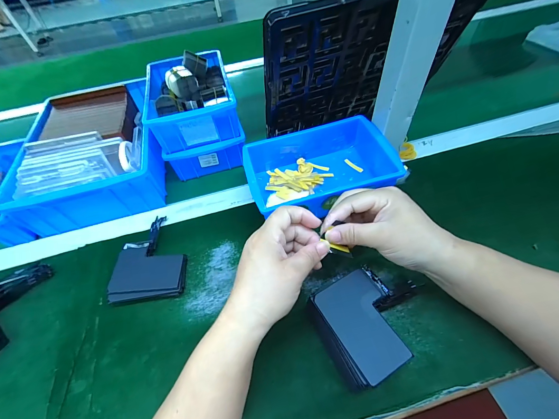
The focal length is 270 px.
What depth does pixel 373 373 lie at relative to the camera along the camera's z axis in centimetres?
22.1

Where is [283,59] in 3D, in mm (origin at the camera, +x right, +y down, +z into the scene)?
(5, -180, 321)

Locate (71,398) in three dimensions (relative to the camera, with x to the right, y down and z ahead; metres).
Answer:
(-0.215, 0.196, 0.276)

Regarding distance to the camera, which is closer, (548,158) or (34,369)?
(34,369)

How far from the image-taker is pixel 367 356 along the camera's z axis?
23.0cm

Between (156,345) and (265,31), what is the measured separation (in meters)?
0.365

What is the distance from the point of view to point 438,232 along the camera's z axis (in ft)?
0.781

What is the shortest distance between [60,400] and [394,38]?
0.538 metres

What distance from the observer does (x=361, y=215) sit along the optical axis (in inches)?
11.71

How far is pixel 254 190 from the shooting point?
35.1 cm

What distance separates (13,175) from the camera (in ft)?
1.260

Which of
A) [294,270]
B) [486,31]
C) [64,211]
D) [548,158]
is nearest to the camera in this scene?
[294,270]

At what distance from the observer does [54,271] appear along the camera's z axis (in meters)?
0.372

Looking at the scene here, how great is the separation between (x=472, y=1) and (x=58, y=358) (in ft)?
2.165

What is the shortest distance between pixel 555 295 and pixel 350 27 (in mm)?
337

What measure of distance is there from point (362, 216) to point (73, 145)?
1.488 feet

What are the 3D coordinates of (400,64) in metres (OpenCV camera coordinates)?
(0.141, -0.170, 0.311)

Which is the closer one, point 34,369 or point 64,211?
point 34,369

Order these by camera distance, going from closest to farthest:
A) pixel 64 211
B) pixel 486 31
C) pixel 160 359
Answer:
pixel 160 359
pixel 64 211
pixel 486 31

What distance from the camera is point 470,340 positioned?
28.1cm

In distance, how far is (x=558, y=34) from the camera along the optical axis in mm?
647

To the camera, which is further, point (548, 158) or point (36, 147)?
point (548, 158)

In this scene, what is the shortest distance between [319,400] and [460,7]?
49.7 cm
